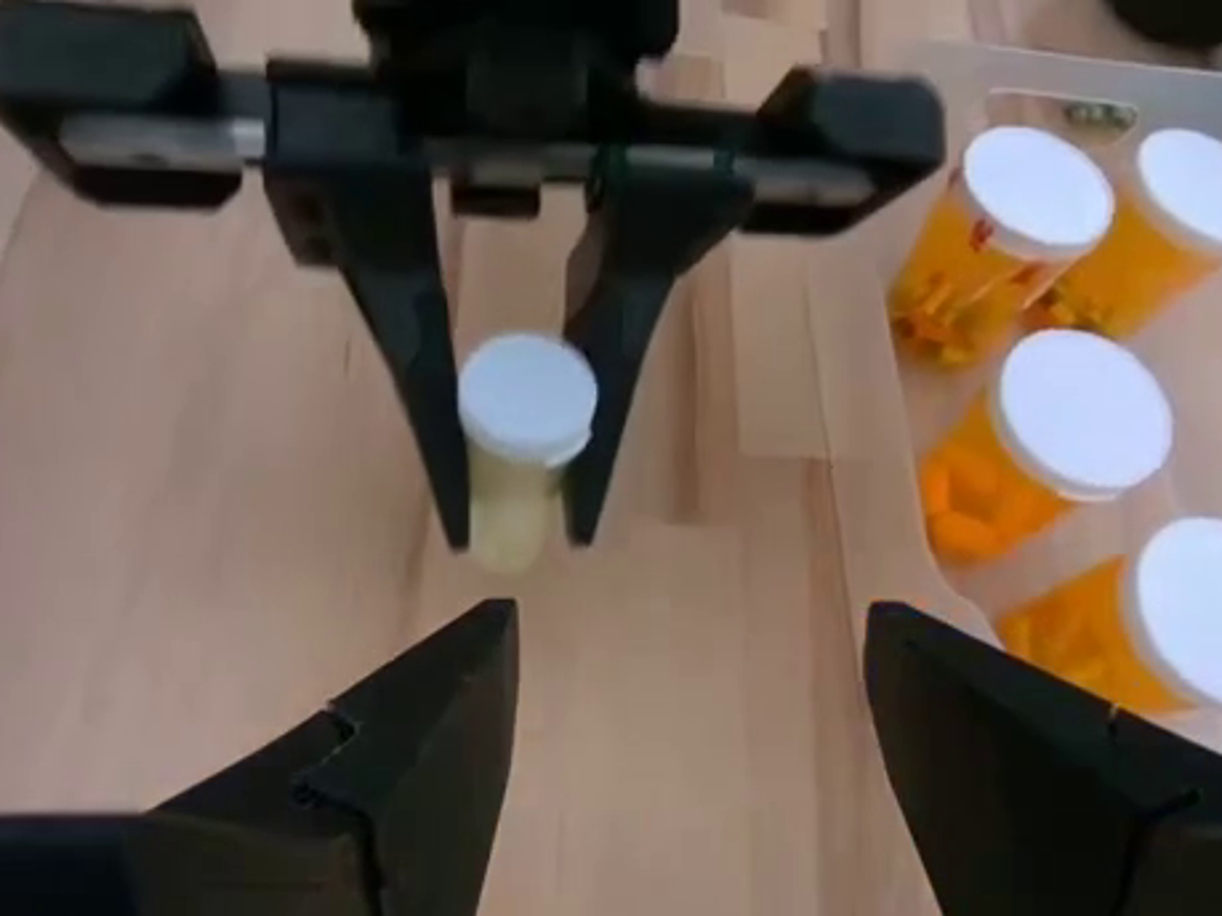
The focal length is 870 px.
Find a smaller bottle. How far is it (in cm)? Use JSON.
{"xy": [525, 384], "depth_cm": 15.6}
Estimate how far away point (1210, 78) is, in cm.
25.8
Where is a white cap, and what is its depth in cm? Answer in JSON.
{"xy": [1218, 600], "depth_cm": 19.6}
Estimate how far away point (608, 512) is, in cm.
25.9
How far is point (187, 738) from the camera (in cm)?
21.6
